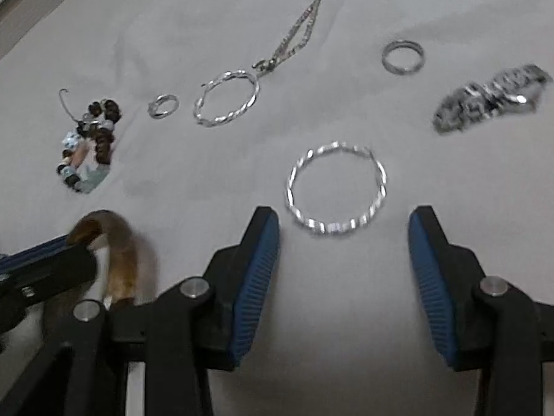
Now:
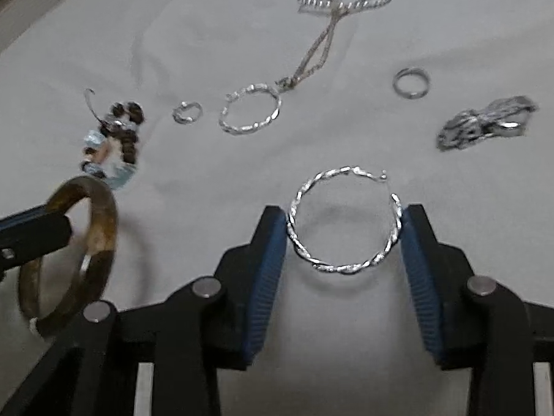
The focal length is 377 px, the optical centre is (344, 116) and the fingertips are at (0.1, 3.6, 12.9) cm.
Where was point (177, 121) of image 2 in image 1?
[152, 115]
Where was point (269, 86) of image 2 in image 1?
[246, 71]
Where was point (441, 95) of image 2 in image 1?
[437, 69]
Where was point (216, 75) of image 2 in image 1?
[194, 65]
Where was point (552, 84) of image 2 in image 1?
out of view
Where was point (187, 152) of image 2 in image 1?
[161, 148]
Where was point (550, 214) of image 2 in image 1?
out of view
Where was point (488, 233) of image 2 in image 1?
[501, 222]
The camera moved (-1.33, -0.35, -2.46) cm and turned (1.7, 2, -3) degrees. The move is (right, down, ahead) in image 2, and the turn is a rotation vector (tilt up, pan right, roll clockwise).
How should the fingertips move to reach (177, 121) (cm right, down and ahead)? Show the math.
In image 1: (152, 115)
Lens distortion: too large to triangulate
Estimated depth ≈ 22.0 cm
Right of the camera ≈ -10.5 cm
Down from the camera ≈ 0.3 cm
Offset = (right, down, depth) - fingertips = (-10.5, 0.3, 22.0) - (0.1, 3.6, 12.9) = (-10.6, -3.3, 9.1) cm
Between the fingers? no
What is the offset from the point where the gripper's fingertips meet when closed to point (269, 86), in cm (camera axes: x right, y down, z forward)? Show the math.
In image 1: (246, 71)
Lens distortion: small
With the camera's turn undone = (246, 71) rotated by (-1.7, -2, 3) degrees = (234, 76)
Shift in x = 234 - 269 = -35 px
Pixels from centre = 234 - 344 = -110 px
Depth = (focal length × move right - pixels from centre × move ahead) / shift = (377 × (-1.33) - (-110) × (-2.46)) / (-35) = (-501.41 - 270.6) / (-35) = -772.01 / (-35) = 22.1 cm
Right of the camera = (x - centre x) × depth / focal length = (269 - 344) × 22.1 / 377 = -4.4 cm
Down from the camera = (y - centre y) × depth / focal length = (86 - 116) × 22.1 / 377 = -1.8 cm
Offset = (right, down, depth) - fingertips = (-4.4, -1.8, 22.1) - (0.1, 3.6, 12.9) = (-4.5, -5.4, 9.2) cm
Between the fingers? no
